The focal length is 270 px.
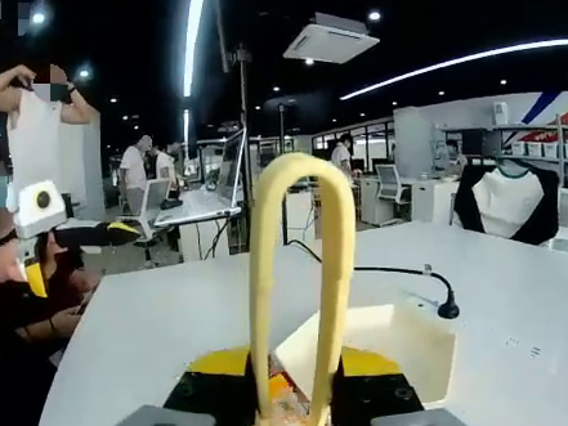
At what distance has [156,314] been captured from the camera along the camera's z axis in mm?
427

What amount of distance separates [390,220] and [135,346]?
4095 millimetres

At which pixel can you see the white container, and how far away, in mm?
[401, 344], 302 mm

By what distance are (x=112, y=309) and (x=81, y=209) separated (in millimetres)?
4134

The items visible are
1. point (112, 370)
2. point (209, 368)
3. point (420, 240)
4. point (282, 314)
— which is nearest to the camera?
point (209, 368)

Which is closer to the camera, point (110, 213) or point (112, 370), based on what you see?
point (112, 370)

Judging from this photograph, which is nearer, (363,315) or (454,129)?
(363,315)

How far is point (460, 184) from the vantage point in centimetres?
96.8

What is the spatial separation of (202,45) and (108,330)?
145.20 inches

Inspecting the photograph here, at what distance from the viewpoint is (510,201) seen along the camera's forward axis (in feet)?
2.45

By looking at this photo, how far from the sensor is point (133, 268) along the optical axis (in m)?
2.73

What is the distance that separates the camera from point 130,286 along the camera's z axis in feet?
1.81

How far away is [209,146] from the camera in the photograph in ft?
15.64

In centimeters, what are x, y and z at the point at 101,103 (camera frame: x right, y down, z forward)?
(-342.7, -208.7, 392.9)

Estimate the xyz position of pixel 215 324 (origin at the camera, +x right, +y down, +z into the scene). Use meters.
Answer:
(-0.111, 0.178, 0.398)

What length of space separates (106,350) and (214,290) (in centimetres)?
26.2

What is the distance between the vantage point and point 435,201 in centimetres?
298.2

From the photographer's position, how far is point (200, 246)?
2051 millimetres
